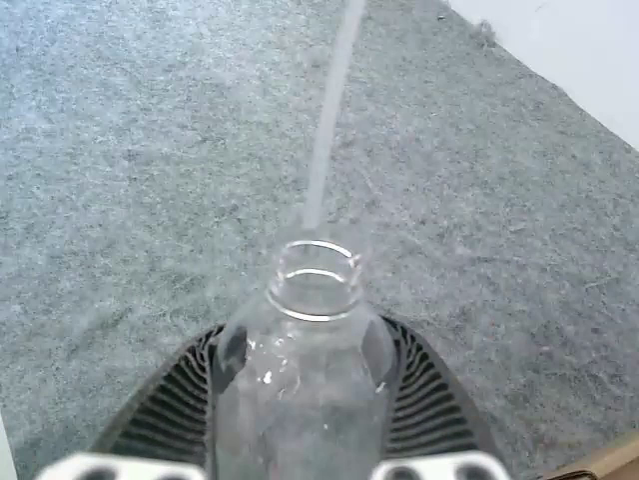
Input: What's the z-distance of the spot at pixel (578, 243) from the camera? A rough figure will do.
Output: About 31cm.
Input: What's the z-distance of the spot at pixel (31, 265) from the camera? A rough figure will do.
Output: About 24cm.
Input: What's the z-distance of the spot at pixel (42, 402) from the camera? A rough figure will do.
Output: About 20cm.
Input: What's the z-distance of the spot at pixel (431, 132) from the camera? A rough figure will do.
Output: About 34cm.
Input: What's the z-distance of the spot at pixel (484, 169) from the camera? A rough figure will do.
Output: About 33cm.
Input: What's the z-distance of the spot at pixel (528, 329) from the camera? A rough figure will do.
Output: About 26cm.
